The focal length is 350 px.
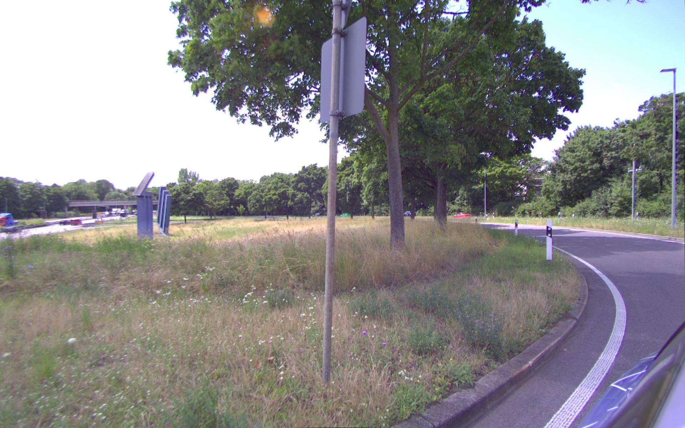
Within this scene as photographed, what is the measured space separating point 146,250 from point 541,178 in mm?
63954

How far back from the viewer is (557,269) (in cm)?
830

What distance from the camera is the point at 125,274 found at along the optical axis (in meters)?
5.62

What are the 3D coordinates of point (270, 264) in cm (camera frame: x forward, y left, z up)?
(693, 132, -103)

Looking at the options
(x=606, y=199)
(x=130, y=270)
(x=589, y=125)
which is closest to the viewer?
(x=130, y=270)

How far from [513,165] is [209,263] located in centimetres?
6506

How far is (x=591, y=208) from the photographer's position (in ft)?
147

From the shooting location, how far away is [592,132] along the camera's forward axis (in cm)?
4778

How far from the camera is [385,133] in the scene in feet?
30.7

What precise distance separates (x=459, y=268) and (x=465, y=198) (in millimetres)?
74025

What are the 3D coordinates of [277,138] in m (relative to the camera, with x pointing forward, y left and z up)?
(12.78, 2.17, 2.46)

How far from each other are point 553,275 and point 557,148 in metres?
54.3

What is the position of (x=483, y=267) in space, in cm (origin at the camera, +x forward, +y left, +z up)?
(842, -348, -131)

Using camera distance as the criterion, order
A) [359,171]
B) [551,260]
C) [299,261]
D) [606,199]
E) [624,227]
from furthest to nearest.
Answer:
1. [606,199]
2. [359,171]
3. [624,227]
4. [551,260]
5. [299,261]

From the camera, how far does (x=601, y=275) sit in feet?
28.0

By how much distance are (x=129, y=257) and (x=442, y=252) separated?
7.10 m

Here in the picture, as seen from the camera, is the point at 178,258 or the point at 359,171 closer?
the point at 178,258

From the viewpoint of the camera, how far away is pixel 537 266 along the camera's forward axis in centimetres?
824

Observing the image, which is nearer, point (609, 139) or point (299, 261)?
point (299, 261)

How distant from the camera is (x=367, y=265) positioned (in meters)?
7.52

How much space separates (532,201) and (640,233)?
4374 cm

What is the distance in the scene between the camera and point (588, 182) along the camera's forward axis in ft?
153

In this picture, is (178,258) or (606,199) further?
(606,199)
